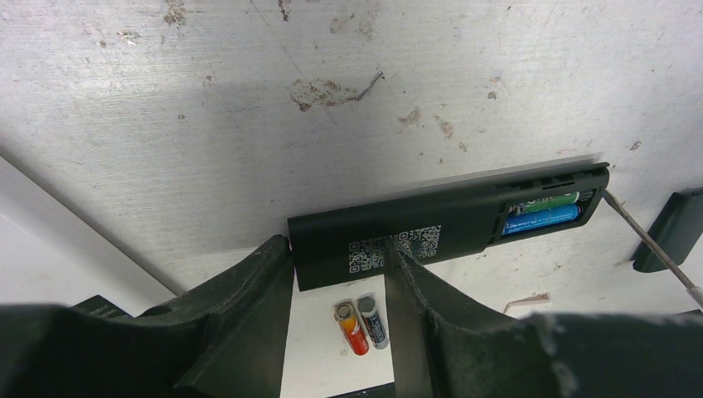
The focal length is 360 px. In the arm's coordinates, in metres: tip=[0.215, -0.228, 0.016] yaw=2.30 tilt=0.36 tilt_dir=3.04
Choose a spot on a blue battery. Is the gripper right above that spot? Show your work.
Blue battery: at (521, 223)
Spot straight below the gripper: (337, 244)
Offset right in the picture ≈ 0.089 m
Offset up in the picture ≈ -0.006 m (measured parallel to the ground, though from here the point appears above the landing spot)
Picture right, in the arm's axes = (cos(yaw), sin(yaw)) = (cos(2.30), sin(2.30)) = (-0.666, 0.746)
Picture up, in the arm's axes = (-sin(yaw), cos(yaw)) = (-0.746, -0.666)
Move = offset right × picture right + offset up × picture up = 0.089 × (-0.666, 0.746) + (-0.006) × (-0.746, -0.666) = (-0.055, 0.070) m
Goal = tip + move = (0.215, -0.228) + (-0.055, 0.070) = (0.160, -0.158) m
Length of the move = √((-0.055)² + 0.070²) = 0.089 m
Lined up (within 0.02 m)? 0.089 ≥ 0.02, so no
